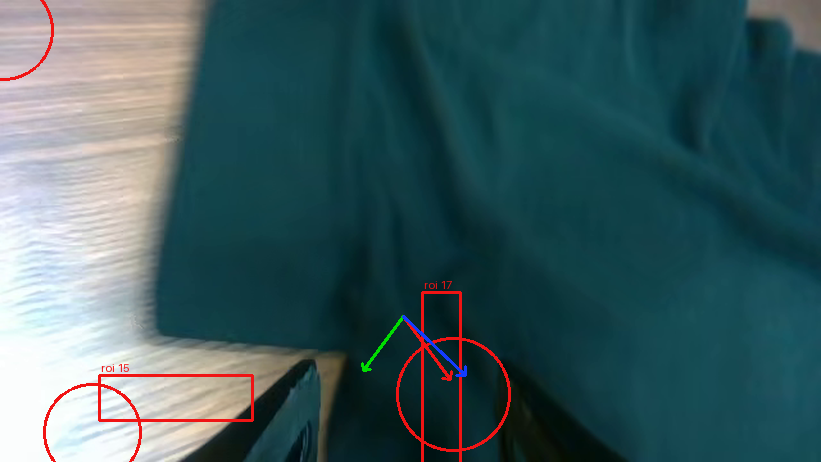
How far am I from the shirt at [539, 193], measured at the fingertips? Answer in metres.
0.118 m
